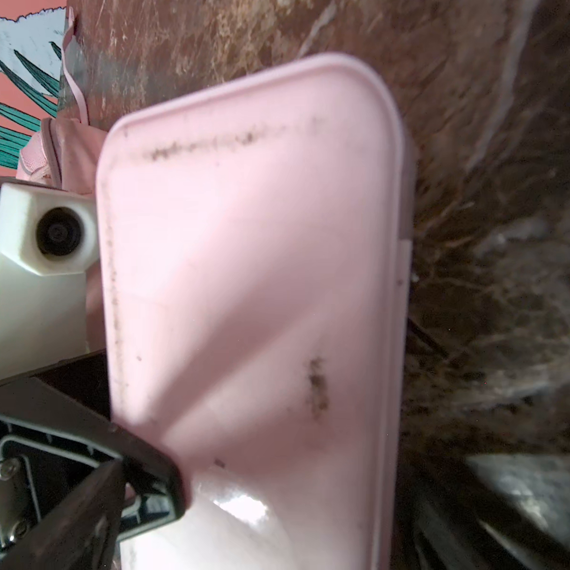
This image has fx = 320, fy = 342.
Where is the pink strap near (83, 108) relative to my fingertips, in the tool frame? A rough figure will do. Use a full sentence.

Using the gripper's own axes, the move from the fingertips to the pink strap near (83, 108) is 19 centimeters to the left, 10 centimeters up and 35 centimeters forward.

